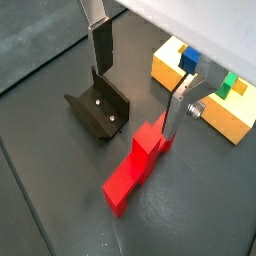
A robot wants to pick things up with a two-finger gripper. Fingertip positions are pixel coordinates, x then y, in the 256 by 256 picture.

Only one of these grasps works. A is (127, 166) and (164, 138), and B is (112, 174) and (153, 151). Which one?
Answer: A

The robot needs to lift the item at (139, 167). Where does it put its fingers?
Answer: [[119, 142], [149, 185]]

